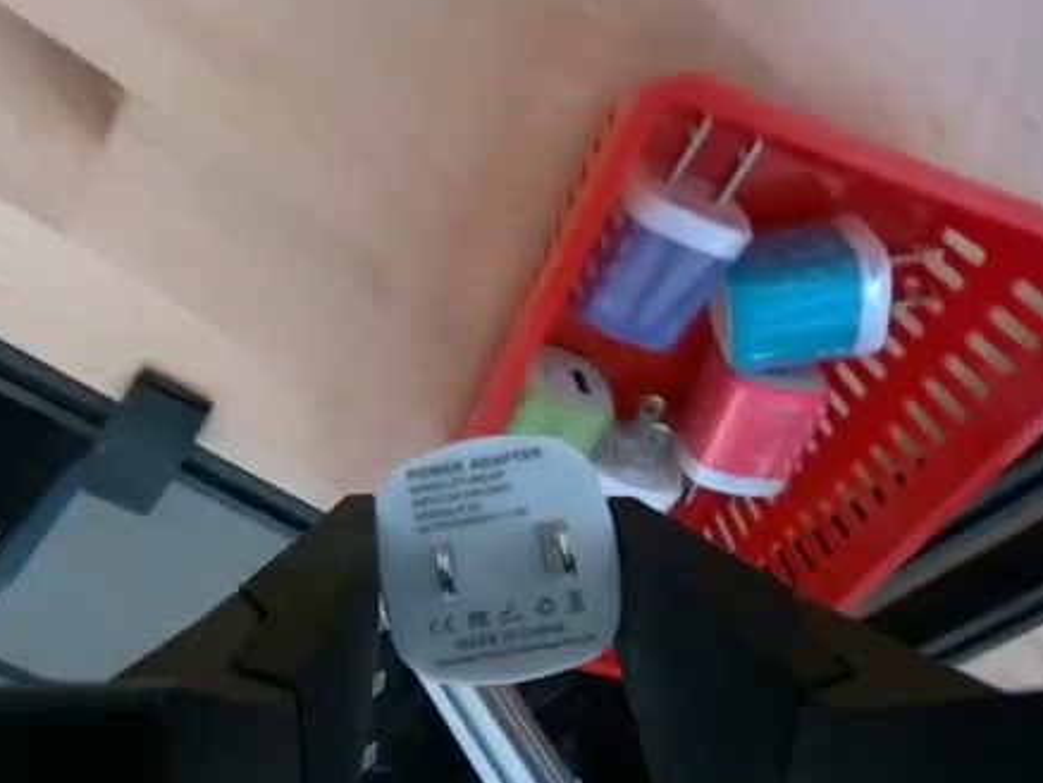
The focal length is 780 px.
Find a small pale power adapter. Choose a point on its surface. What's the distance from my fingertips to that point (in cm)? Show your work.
Where the fingertips would meet: pixel (488, 527), depth ≈ 10.9 cm
Small pale power adapter: pixel (497, 557), depth ≈ 9.6 cm
Forward = object depth - fingertip depth = 9.6 - 10.9 = -1.3 cm
Right of the fingertips ≈ 0.0 cm
Down from the fingertips ≈ 0.2 cm
Distance = sqrt(forward^2 + right^2 + down^2) = sqrt((-1.3)^2 + 0.0^2 + 0.2^2) = 1.3 cm
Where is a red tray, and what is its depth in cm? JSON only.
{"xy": [984, 416], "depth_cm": 17.3}
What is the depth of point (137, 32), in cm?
17.7
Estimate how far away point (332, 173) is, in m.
0.195
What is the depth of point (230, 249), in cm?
21.0
